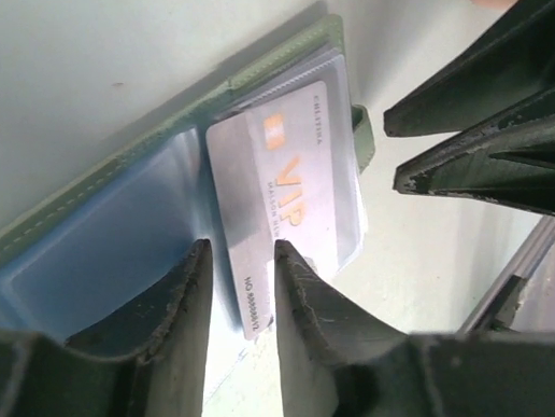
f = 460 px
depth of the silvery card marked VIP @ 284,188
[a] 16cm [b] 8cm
a
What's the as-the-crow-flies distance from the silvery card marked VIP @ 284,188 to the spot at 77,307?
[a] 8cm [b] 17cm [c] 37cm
a
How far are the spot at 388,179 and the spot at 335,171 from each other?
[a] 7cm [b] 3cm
a
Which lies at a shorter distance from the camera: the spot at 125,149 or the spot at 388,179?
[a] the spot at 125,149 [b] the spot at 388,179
a
